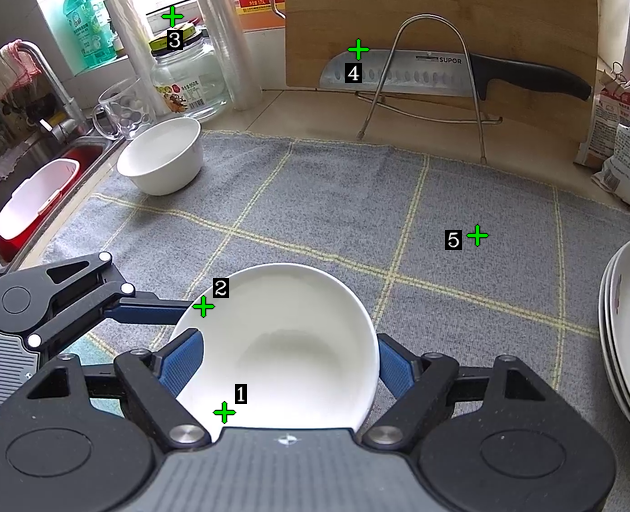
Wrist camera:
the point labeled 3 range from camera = 52.5 cm
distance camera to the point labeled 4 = 30.0 cm
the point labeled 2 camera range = 14.7 cm
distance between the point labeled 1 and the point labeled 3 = 73.4 cm
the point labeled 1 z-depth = 13.1 cm
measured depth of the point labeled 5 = 26.3 cm
